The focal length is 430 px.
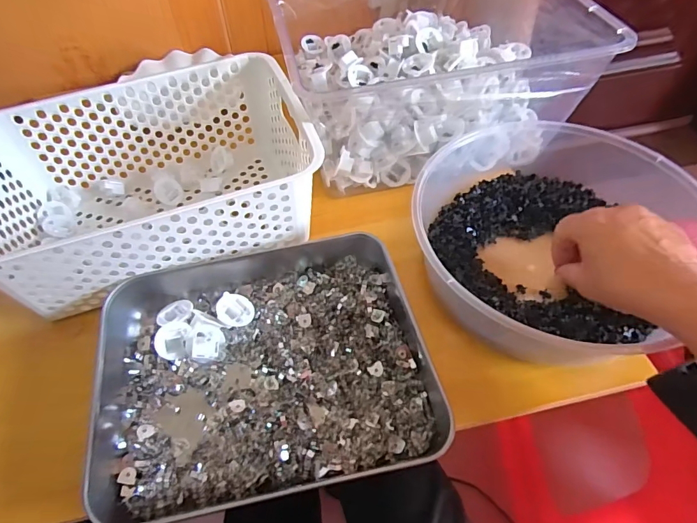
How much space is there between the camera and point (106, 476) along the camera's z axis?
290mm

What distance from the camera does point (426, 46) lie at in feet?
1.551

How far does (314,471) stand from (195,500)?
0.089 m

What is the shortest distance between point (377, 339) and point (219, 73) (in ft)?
1.073

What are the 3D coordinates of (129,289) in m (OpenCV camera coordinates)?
(-0.197, 0.025, 0.364)

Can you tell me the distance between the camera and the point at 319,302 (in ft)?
1.289

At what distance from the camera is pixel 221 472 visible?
31.4cm

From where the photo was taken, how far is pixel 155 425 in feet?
1.074

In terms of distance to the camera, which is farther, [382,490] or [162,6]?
[162,6]

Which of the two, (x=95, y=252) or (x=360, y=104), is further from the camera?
(x=360, y=104)

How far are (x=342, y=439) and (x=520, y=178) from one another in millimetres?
318

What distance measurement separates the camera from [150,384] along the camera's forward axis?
0.347m

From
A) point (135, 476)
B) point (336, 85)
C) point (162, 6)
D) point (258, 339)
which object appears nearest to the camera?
point (135, 476)

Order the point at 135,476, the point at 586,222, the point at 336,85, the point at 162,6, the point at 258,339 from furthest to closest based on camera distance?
1. the point at 162,6
2. the point at 336,85
3. the point at 258,339
4. the point at 586,222
5. the point at 135,476

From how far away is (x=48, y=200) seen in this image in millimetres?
459

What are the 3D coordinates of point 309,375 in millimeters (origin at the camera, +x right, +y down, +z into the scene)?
(-33, 94, 350)

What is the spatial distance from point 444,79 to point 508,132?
3.80 inches

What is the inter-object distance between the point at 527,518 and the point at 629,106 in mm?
1134

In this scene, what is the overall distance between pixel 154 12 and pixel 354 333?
54.5 cm

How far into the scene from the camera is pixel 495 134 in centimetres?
48.5

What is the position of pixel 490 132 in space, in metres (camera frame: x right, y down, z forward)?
(0.154, -0.142, 0.485)

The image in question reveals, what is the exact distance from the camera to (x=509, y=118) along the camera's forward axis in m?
0.498

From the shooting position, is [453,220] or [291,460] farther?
[453,220]
